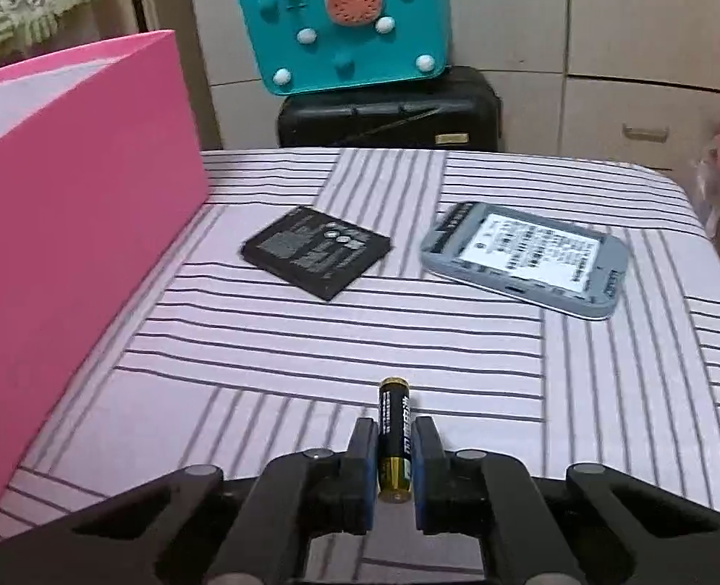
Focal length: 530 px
Is it the case that the small black battery at 395,437 is closer to the camera than the striped table at 618,389? (Y/N) Y
What distance is the point at 635,467 from the camera at? (in cm) Maybe 16.8 cm.
Can you measure the small black battery at 395,437 to the point at 291,554? (in cm) 6.5 cm
the depth at the point at 150,430? (in cm) About 20.2 cm from the camera.
